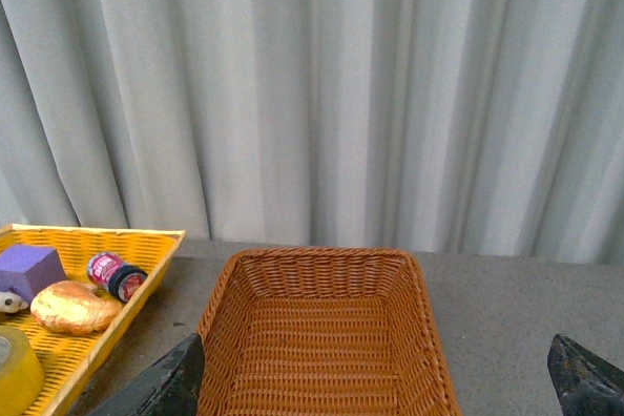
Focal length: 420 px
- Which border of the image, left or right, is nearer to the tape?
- left
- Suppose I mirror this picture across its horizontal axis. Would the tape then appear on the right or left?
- left
